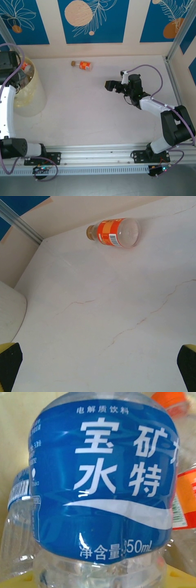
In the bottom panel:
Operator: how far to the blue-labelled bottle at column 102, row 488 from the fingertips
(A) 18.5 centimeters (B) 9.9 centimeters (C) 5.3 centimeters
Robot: (C)
